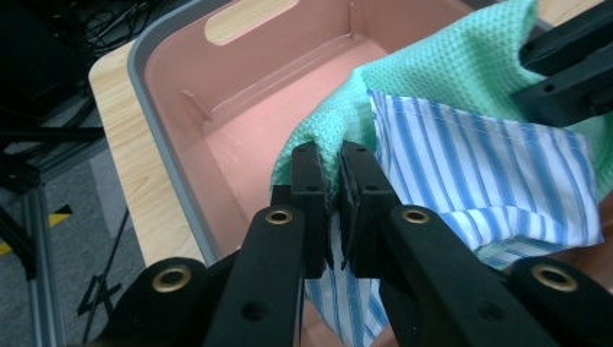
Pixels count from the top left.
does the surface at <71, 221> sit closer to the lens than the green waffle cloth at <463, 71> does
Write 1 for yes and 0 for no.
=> 0
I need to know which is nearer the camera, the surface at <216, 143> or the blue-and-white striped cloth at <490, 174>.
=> blue-and-white striped cloth at <490, 174>
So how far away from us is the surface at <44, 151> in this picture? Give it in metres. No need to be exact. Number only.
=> 1.18
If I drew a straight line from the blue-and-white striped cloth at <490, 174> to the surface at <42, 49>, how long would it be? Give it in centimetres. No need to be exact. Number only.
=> 149
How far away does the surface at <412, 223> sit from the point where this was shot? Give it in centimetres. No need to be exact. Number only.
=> 7
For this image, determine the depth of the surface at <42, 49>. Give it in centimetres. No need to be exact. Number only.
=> 111
